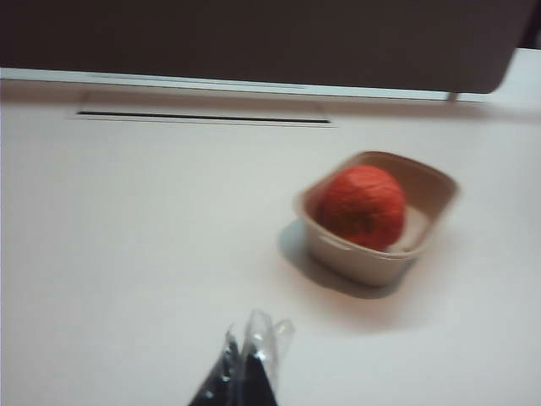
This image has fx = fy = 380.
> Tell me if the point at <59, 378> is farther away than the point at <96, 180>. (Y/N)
N
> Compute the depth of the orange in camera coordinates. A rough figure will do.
approximately 31 centimetres
